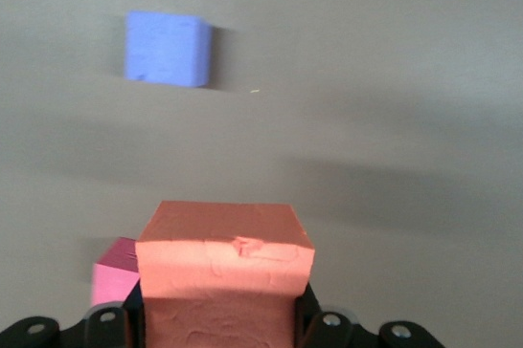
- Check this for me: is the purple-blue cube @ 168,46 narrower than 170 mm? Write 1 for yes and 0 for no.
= 1
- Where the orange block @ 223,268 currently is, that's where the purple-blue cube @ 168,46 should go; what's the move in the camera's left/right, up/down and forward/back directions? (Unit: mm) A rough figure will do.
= 61 right / 133 down / 194 back
